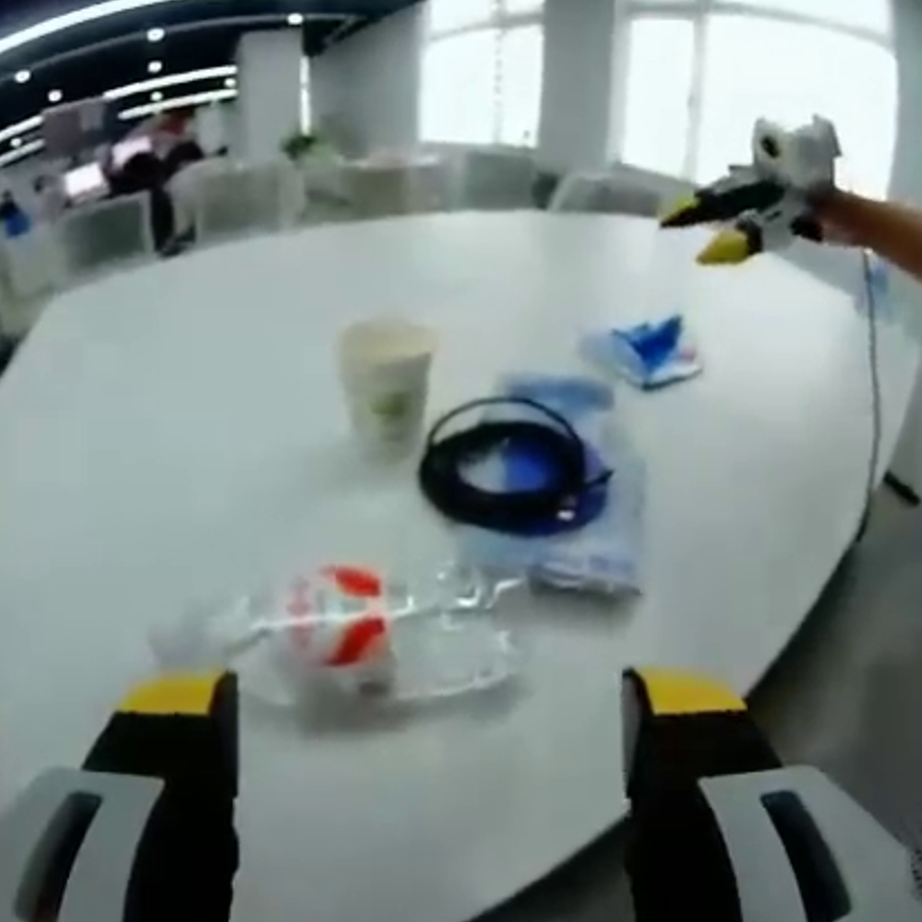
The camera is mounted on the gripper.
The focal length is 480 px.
A ruler laid along the paper cup located at [386, 377] would read about 4 in.
The vector from the paper cup located at [386, 377] to the blue bag located at [600, 509] has a length of 6 in.
The width of the paper cup located at [386, 377] is 2 in.
The picture puts the white table located at [137, 417] at a depth of 15 in.
